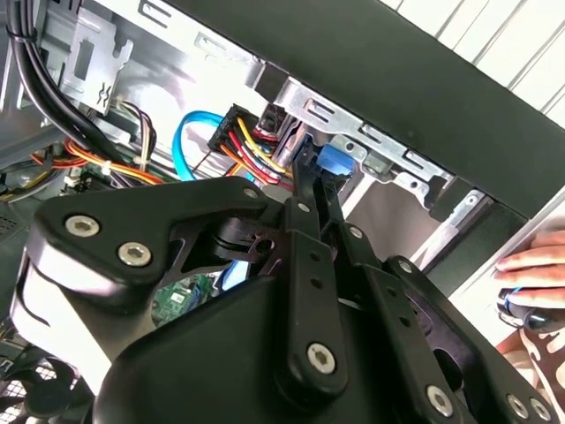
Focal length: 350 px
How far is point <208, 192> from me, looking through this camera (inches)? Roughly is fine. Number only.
4

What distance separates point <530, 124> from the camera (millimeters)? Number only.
132

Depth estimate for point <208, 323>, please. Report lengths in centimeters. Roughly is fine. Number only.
7

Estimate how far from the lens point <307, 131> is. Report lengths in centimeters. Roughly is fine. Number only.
16

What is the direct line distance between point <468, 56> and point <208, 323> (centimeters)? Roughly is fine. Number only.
31

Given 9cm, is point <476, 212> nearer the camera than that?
No

